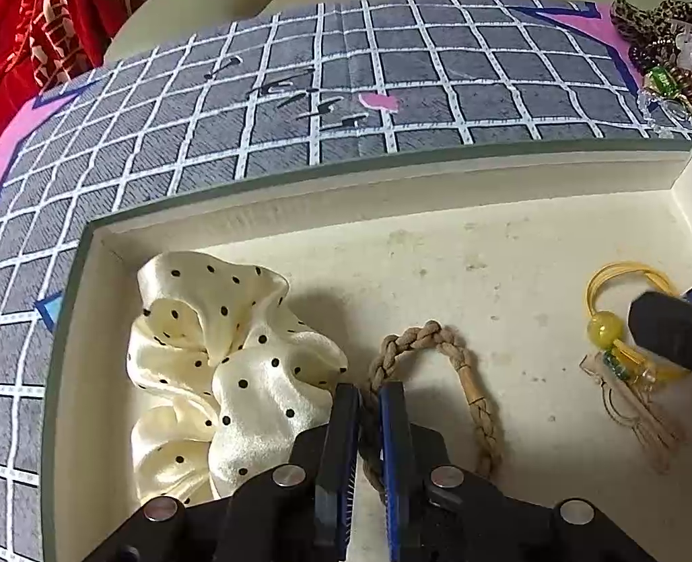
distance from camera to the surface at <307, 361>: 11.9 cm
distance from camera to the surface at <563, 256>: 15.4 cm
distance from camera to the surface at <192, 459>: 11.5 cm
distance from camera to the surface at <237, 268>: 12.4 cm
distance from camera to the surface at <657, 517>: 9.7 cm
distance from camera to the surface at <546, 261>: 15.4 cm
